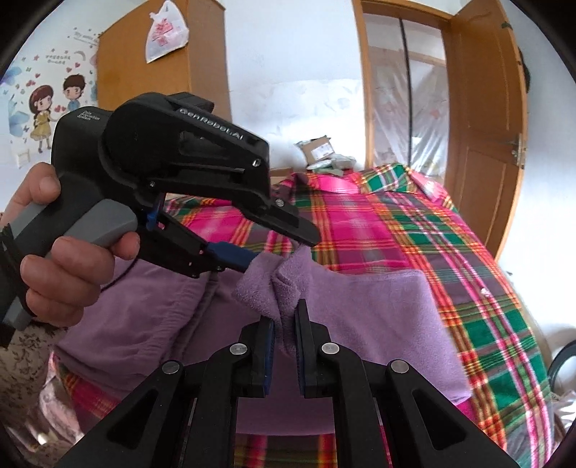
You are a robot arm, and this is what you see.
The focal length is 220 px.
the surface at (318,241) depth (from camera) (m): 0.142
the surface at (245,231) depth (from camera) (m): 0.389
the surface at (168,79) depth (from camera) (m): 0.795
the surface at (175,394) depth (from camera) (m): 0.052
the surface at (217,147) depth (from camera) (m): 0.093
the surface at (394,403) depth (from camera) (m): 0.051
